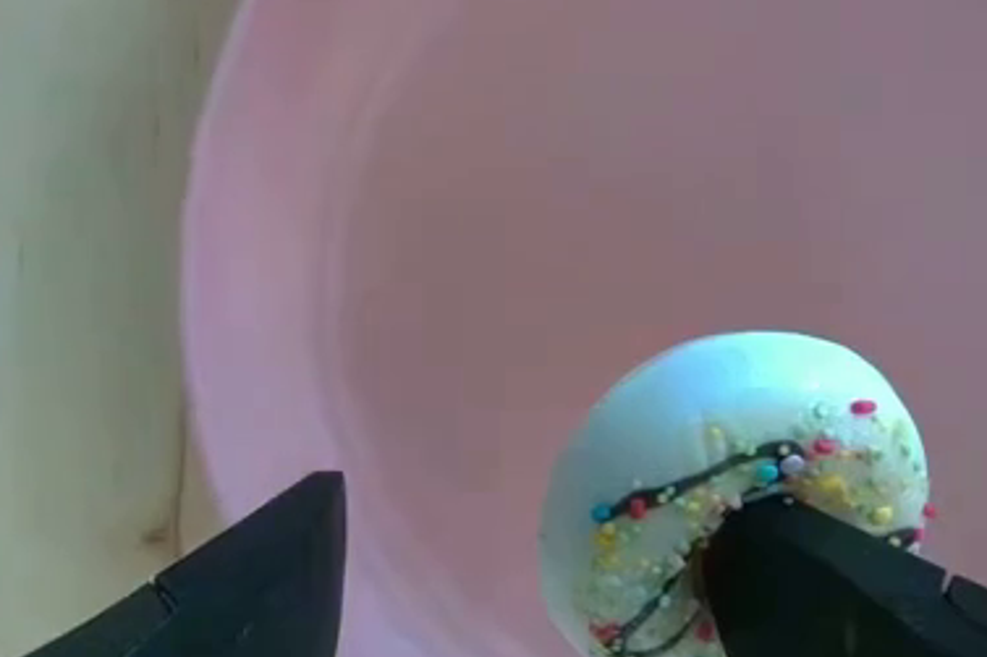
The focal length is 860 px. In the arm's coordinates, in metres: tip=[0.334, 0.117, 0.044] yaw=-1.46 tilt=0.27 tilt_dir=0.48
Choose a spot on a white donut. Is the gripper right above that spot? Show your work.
White donut: pixel (757, 414)
Spot straight below the gripper: (540, 521)
Gap right in the picture ≈ 0.023 m
Gap up in the picture ≈ 0.017 m
Picture right, in the arm's axes = (cos(yaw), sin(yaw)) = (cos(-1.46), sin(-1.46)) = (0.111, -0.994)
Picture up, in the arm's axes = (-sin(yaw), cos(yaw)) = (0.994, 0.111)
Move = gap right × picture right + gap up × picture up = 0.023 × (0.111, -0.994) + 0.017 × (0.994, 0.111) = (0.019, -0.021) m
New position = tip + move = (0.334, 0.117) + (0.019, -0.021) = (0.353, 0.096) m
Distance to move = √(0.019² + (-0.021)²) = 0.028 m
Lined up (within 0.02 m)? 0.028 ≥ 0.02, so no
